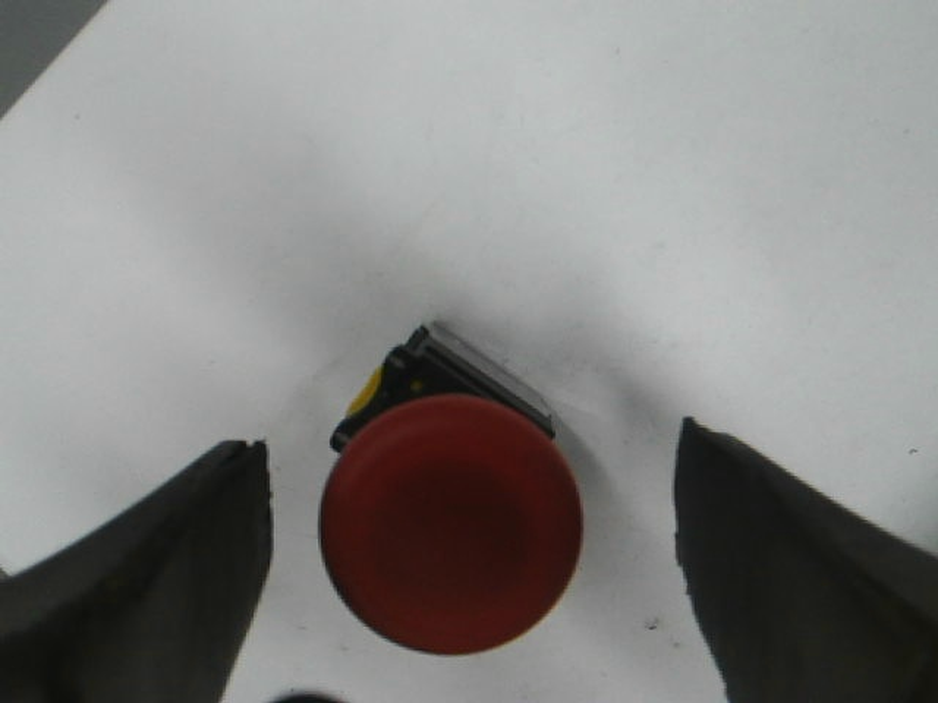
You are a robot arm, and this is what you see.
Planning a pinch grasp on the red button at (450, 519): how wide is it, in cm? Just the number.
3.9
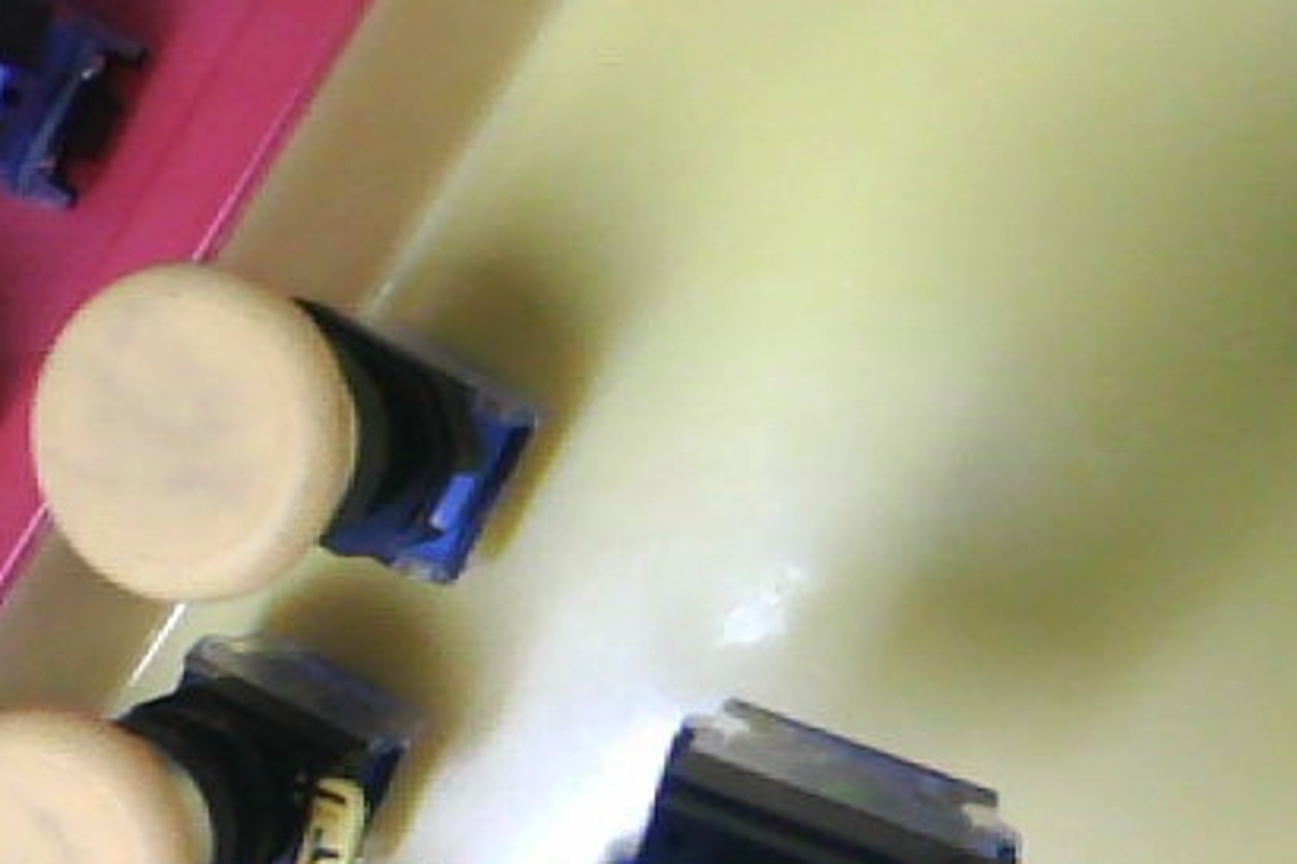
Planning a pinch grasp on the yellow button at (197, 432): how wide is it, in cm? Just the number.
3.8
